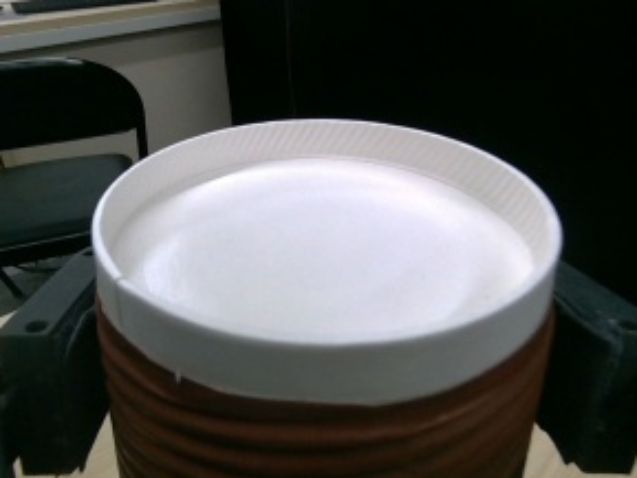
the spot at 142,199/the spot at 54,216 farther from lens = spot at 54,216
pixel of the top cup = 322,300
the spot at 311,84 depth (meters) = 1.45
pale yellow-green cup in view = No
